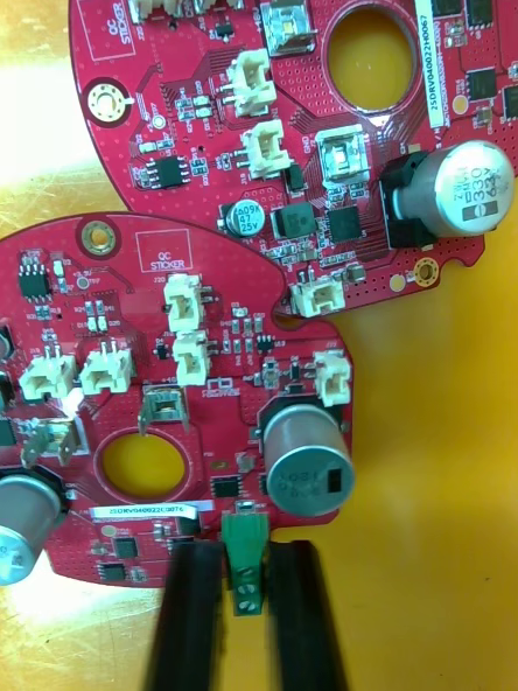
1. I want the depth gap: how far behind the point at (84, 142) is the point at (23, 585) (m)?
0.024 m
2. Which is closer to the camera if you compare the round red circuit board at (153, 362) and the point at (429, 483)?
the round red circuit board at (153, 362)
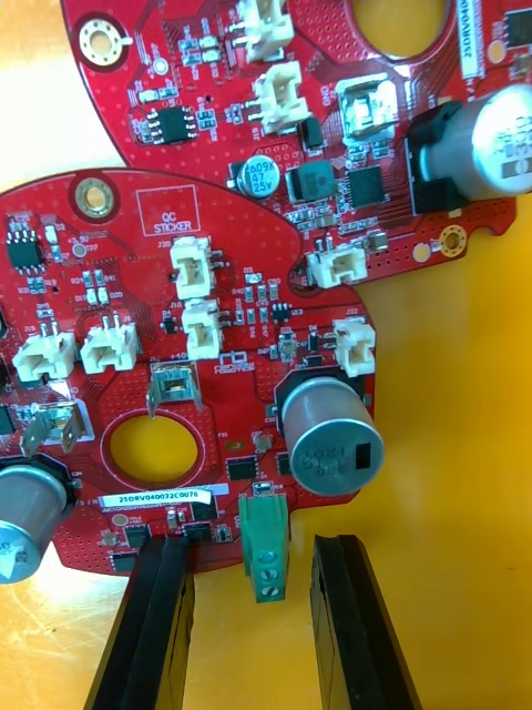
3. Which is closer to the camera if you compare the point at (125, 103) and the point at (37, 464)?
the point at (125, 103)
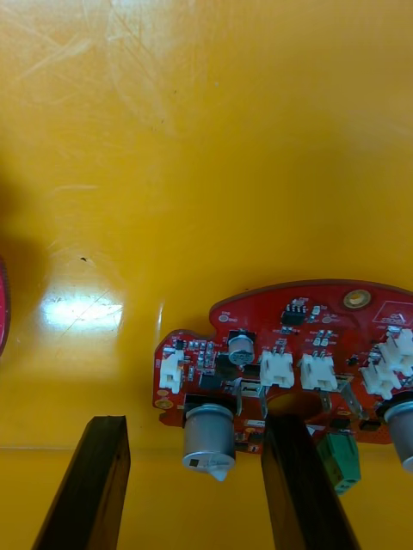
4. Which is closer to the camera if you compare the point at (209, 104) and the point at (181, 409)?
the point at (209, 104)
